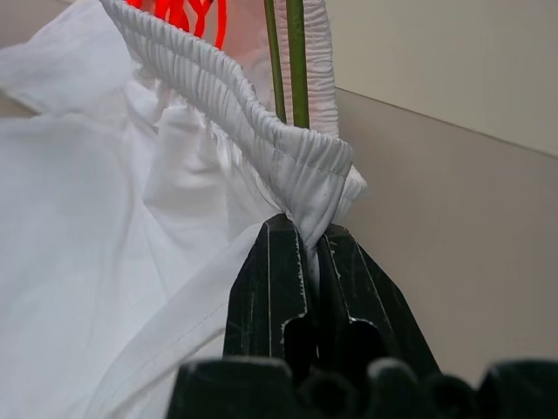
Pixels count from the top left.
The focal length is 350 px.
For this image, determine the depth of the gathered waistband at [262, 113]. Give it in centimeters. Roughly 7.8 cm from the viewpoint.
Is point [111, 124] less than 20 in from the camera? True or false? true
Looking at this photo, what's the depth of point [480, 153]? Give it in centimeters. I'd estimate 32.8 cm.
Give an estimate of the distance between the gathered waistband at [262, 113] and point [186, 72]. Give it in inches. 2.1 in
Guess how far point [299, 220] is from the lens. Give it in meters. 0.076 m or so.
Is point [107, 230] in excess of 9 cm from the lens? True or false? true
